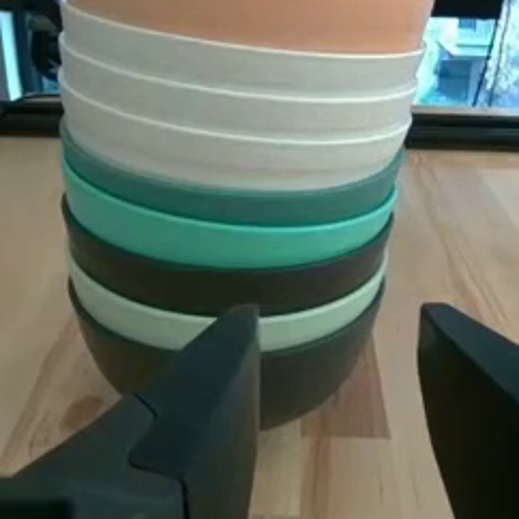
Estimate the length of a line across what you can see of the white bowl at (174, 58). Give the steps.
Real size ≈ 12.6 cm
Edge pixels: (65, 35), (411, 81)
Apparent size = sqrt((411 - 65)^2 + (81 - 35)^2) = 349 px
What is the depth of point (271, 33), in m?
0.223
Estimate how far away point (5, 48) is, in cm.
80.2
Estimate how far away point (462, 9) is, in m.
1.093
